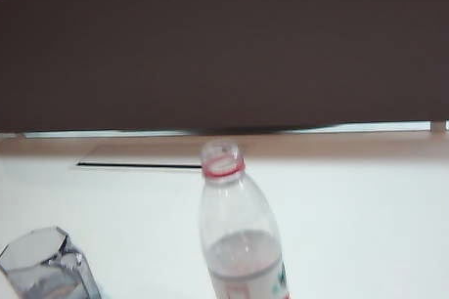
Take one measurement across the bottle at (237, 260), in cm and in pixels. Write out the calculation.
Physical span: about 5.9 cm
Opposite edges: (207, 266), (281, 253)
Span in pixels = sqrt((281 - 207)^2 + (266 - 253)^2) = 75 px
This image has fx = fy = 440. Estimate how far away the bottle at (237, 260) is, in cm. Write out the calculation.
Distance = focal length * physical span / span in pixels = 440 * 5.9 / 75 = 34.6 cm
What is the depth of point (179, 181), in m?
0.790
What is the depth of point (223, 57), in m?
0.796
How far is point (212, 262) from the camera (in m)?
0.349
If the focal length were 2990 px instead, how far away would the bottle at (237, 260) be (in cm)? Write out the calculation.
Distance = focal length * physical span / span in pixels = 2990 * 5.9 / 75 = 235.2 cm
